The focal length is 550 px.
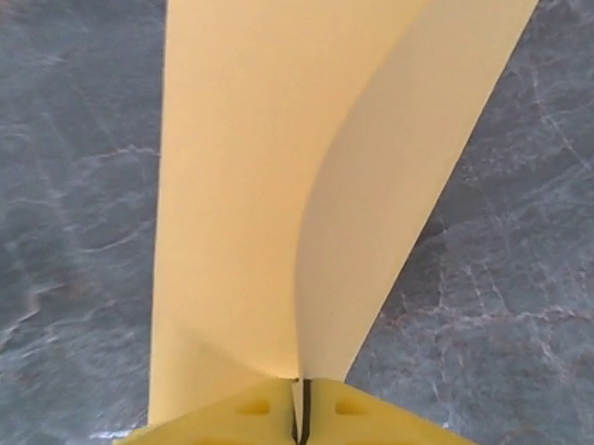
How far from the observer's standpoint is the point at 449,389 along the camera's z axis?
0.422ft

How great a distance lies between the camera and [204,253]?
0.128 meters

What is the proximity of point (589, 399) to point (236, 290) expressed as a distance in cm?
8.5

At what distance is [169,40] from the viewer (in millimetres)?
121

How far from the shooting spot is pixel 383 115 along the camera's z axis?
0.121 meters

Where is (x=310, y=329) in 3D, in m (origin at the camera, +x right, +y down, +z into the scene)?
(0.003, 0.025, 0.129)

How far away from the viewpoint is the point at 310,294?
12.8 cm

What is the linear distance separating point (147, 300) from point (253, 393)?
0.055 m

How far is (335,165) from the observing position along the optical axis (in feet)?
0.403

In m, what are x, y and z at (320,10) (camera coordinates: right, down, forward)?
(0.005, -0.046, 0.118)

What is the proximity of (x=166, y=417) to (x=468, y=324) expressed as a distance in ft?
0.245

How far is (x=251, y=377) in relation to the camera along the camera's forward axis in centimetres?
13.1

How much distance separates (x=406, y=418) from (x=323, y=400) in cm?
1.2

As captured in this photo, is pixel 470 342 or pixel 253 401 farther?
pixel 470 342

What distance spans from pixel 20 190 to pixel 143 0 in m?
0.052

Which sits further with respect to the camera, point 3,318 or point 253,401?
point 3,318

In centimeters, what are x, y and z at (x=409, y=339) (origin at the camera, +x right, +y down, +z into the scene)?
(2.6, 2.7, 12.8)

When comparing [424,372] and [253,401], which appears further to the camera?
[424,372]

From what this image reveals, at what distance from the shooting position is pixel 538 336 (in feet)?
0.412

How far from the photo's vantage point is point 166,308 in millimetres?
130
